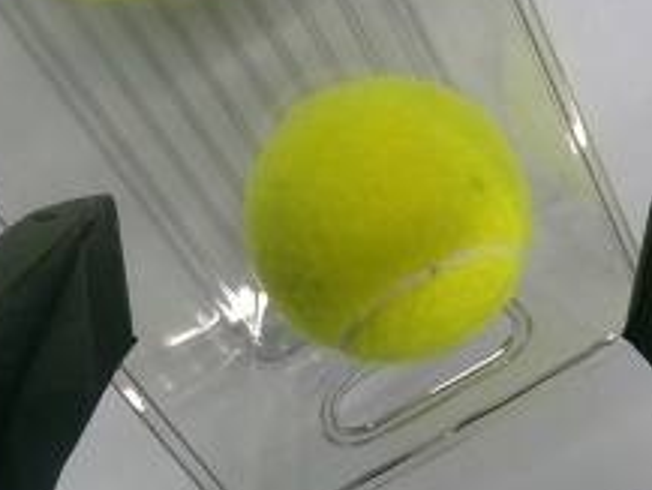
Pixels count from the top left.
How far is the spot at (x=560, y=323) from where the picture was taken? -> Maybe 19.1 cm.
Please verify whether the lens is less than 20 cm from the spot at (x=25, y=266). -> yes
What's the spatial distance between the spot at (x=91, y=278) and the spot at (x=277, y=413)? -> ~9.9 cm
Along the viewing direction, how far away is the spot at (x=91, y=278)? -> It's 9.4 cm away.
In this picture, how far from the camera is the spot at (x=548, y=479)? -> Roughly 19.1 cm.
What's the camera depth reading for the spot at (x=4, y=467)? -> Around 7.1 cm.
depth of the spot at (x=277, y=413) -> Looks like 18.1 cm.
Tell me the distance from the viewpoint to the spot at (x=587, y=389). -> 19.2 cm or so.
